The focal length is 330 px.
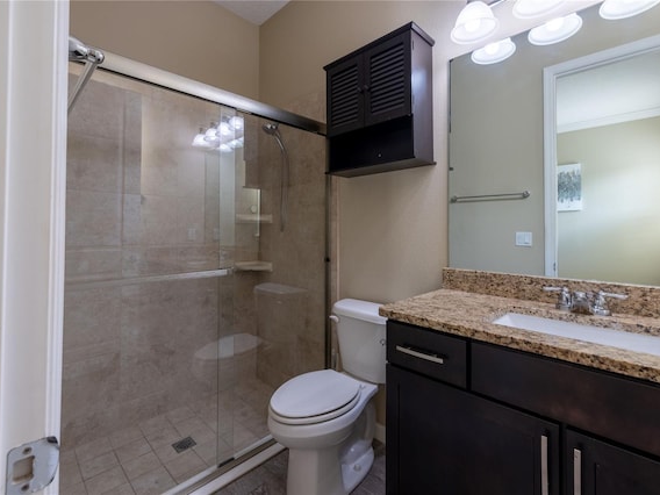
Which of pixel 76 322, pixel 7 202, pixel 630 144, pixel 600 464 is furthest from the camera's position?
pixel 76 322

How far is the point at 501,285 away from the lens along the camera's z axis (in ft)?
4.52

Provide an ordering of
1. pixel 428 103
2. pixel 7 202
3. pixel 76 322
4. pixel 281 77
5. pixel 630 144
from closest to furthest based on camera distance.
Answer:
pixel 7 202
pixel 630 144
pixel 428 103
pixel 76 322
pixel 281 77

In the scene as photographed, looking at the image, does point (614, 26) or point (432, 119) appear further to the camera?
point (432, 119)

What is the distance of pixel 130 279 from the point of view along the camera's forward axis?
2.02 m

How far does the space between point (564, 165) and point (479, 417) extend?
3.25 ft

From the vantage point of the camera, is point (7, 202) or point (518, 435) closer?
point (7, 202)

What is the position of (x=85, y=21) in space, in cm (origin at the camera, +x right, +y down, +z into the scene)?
(-135, -125, 185)

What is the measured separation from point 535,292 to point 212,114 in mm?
2015

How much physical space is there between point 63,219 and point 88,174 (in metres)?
1.82

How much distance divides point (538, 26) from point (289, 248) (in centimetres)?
169

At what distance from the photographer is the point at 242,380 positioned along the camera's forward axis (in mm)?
2236

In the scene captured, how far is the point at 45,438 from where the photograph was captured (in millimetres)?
368

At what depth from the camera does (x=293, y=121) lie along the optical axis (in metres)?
1.91

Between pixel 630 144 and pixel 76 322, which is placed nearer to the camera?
pixel 630 144

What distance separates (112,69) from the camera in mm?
1274

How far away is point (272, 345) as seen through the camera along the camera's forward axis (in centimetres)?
231

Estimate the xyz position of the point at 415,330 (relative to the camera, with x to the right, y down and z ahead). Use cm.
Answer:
(28, 27, 108)

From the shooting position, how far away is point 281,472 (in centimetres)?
165

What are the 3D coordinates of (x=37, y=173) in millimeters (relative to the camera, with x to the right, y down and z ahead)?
(-312, -79, 359)

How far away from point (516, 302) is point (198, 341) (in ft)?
6.22

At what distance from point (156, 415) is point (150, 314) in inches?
24.7

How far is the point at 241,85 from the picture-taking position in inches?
102
